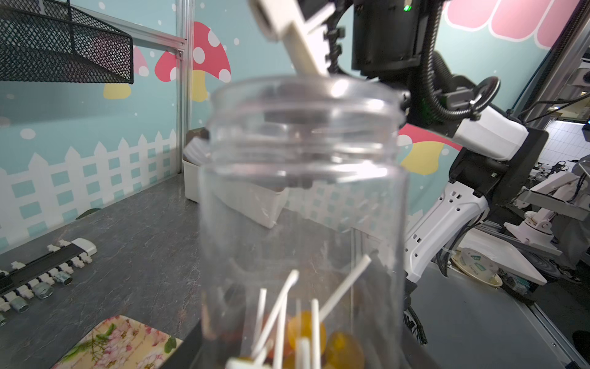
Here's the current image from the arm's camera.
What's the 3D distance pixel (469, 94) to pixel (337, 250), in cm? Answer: approximately 26.0 cm
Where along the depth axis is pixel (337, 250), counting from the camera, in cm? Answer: approximately 7.1 cm
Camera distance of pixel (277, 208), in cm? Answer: approximately 7.0 cm
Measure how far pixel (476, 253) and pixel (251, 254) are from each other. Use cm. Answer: approximately 98.3 cm
